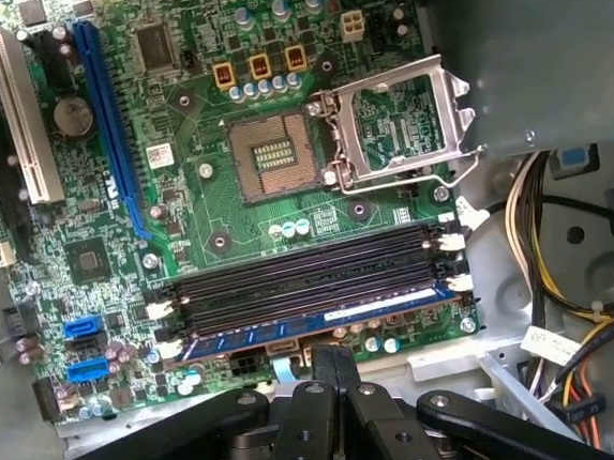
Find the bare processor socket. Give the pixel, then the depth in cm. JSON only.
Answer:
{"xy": [274, 158], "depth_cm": 21.9}

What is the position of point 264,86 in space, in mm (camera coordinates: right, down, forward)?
(-21, -71, 208)

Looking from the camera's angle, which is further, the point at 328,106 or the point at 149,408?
the point at 149,408

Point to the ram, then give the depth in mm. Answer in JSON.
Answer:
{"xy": [312, 330], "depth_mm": 193}

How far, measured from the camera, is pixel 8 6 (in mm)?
211

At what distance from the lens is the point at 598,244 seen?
235mm

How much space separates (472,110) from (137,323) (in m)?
0.20

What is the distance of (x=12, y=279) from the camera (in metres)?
0.23

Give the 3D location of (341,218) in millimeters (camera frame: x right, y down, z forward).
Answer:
(18, -6, 223)

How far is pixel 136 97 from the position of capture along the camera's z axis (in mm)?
217

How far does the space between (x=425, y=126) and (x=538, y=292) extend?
0.349ft

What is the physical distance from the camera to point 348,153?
0.21 meters

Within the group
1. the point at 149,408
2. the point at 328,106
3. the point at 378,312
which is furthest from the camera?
the point at 149,408

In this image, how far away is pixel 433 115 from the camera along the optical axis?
217 mm

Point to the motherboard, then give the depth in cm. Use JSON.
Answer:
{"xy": [206, 196], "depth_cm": 22.2}

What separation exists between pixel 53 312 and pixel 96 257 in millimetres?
41

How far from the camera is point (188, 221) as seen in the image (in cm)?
22.3

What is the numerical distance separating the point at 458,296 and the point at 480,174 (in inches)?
2.95

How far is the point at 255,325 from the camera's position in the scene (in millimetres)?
218

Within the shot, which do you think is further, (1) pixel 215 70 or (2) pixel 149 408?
(2) pixel 149 408
